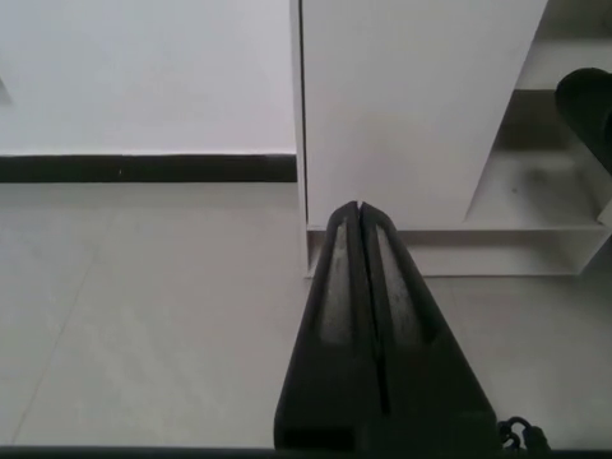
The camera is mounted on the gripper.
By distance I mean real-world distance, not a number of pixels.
Work out how far the point at 435,58 is from the point at 564,380. Tell me briefly.
Answer: Close to 20.2 inches.
From the camera, how far is the point at 435,58? Tell me briefly.
Answer: Depth: 16.1 inches.
Tell which is farther away: the point at 70,156 or the point at 267,402. Answer in a sentence.
Answer: The point at 70,156 is the more distant one.
